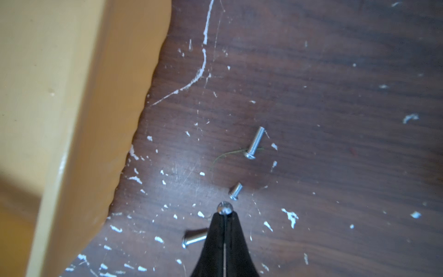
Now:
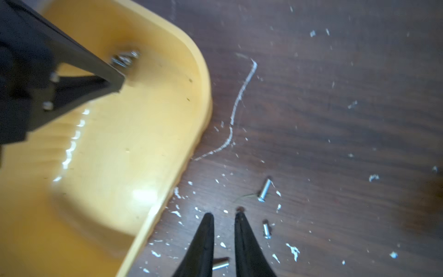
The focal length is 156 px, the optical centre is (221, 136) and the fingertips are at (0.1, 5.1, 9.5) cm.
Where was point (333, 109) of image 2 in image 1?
[367, 9]
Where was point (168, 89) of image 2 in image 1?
out of view
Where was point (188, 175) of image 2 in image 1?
[145, 128]
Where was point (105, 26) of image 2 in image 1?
out of view
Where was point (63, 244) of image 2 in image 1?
out of view
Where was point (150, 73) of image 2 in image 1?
out of view
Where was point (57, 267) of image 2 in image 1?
out of view
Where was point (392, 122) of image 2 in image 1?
out of view
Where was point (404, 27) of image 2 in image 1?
out of view
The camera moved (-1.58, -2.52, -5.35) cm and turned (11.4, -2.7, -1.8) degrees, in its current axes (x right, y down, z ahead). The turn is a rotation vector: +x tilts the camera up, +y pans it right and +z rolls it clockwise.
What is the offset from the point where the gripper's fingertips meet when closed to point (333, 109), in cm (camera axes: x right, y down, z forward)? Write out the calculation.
Match in image 1: (367, 9)
Lens distortion: small
Corrected for the turn = (367, 9) rotated by (-11.4, 2.7, 1.8) degrees = (365, 54)
Disparity in y = 54 - 109 = -55 px
Pixels from centre = 54 - 136 = -82 px
Depth = (focal length * move down - pixels from centre * move ahead) / disparity = (156 * (-2.52) - (-82) * (-5.35)) / (-55) = (-393.12 - 438.7) / (-55) = -831.82 / (-55) = 15.1 cm
Right of the camera ~ 10.9 cm
Down from the camera ~ -2.4 cm
From the fingertips = (right, down, depth) - fingertips = (10.9, -2.4, 15.1) - (0.1, 5.1, 9.5) = (10.8, -7.5, 5.6) cm
Would closing now pinch that exact spot? no
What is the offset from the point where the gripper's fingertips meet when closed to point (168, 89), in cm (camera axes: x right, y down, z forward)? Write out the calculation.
Match in image 1: out of view, so can't triangulate
Depth by eye ~ 17.8 cm
Right of the camera ~ -6.1 cm
Down from the camera ~ -5.0 cm
From the fingertips = (right, down, depth) - fingertips = (-6.1, -5.0, 17.8) - (0.1, 5.1, 9.5) = (-6.2, -10.1, 8.3) cm
Would closing now pinch that exact spot? no
